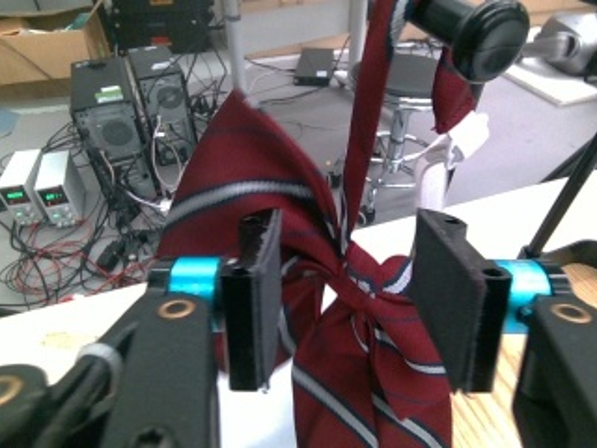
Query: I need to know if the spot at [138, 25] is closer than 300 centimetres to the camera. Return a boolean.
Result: true
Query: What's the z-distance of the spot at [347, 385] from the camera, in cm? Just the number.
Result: 16.6
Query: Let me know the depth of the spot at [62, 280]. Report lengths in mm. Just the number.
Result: 1131
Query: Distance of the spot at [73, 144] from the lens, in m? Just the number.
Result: 1.624
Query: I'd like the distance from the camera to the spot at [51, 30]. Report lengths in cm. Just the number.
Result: 195.9
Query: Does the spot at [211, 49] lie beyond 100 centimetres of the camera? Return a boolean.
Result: true
